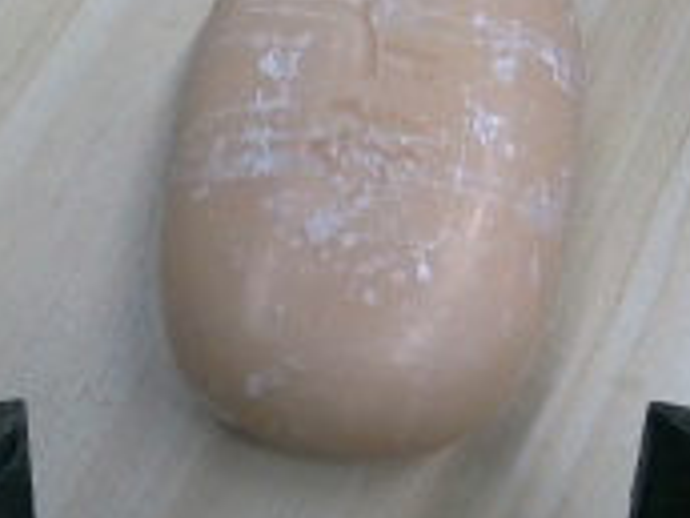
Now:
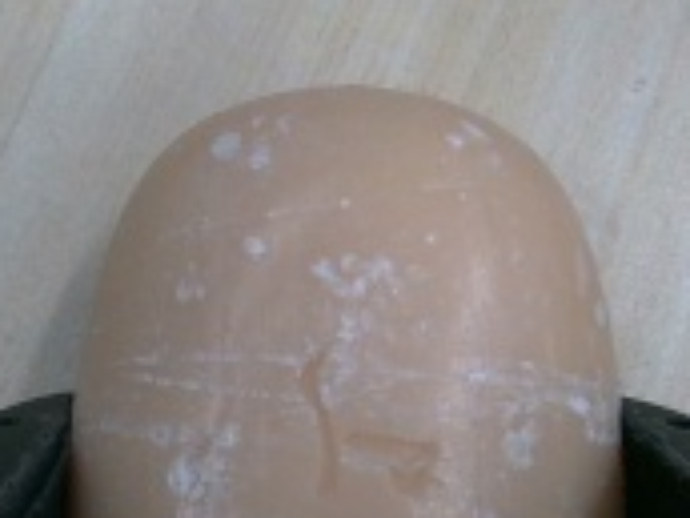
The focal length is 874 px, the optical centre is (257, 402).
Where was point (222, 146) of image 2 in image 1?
out of view
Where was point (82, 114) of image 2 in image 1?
out of view
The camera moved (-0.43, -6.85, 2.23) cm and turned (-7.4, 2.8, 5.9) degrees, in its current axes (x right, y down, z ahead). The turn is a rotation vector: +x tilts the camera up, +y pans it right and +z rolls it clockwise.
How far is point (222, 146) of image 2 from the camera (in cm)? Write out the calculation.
In image 1: out of view, so can't triangulate
Estimated depth ≈ 8.4 cm
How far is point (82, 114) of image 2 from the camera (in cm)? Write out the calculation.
In image 1: out of view, so can't triangulate
Estimated depth ≈ 12.4 cm
